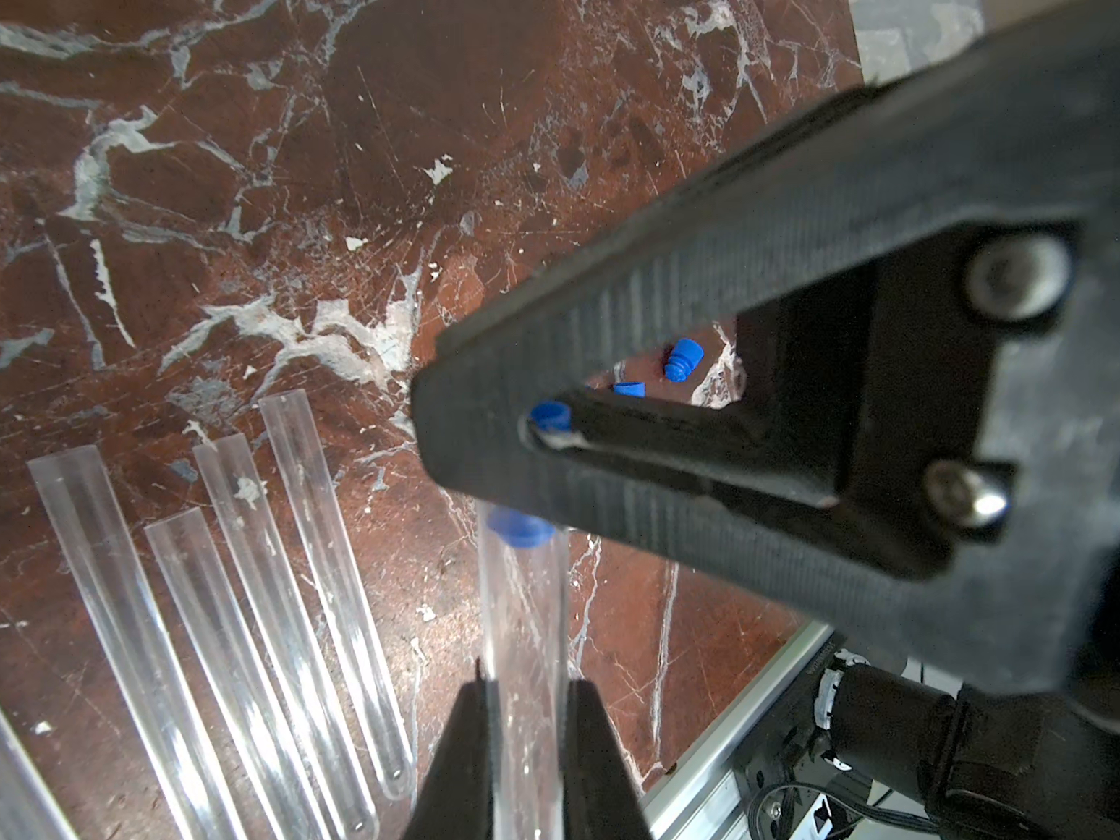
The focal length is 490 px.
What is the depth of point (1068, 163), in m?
0.039
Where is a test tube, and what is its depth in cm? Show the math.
Pixel: (294, 438)
Edge pixels: (281, 394), (402, 797)
Apparent span = √((402 − 281)² + (797 − 394)²) = 421 px
True span ≈ 15.6 cm
Depth = focal length × true span ÷ apparent span = 490 × 15.6 ÷ 421 = 18.2 cm
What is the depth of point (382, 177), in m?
0.198
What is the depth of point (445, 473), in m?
0.066
